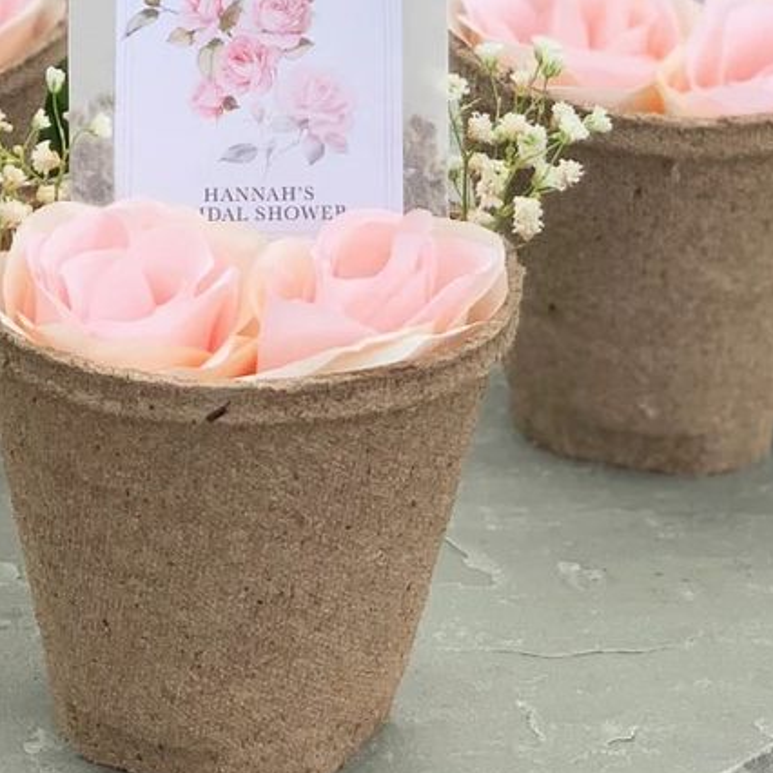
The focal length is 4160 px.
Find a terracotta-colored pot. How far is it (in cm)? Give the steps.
Location: (227, 550)
Edge pixels: (31, 587), (450, 503)
Size in the image = sqrt((450 - 31)^2 + (587 - 503)^2) = 427 px
Real size ≈ 6.2 cm
Depth = focal length * real size / size in the image = 4160 * 6.2 / 427 = 60.4 cm
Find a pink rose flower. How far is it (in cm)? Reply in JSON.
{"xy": [127, 287], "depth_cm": 59.7}
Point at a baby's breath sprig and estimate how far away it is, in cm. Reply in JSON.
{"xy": [6, 164], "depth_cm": 62.0}
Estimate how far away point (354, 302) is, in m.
0.598
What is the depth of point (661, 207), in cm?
68.5
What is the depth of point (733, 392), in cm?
70.7
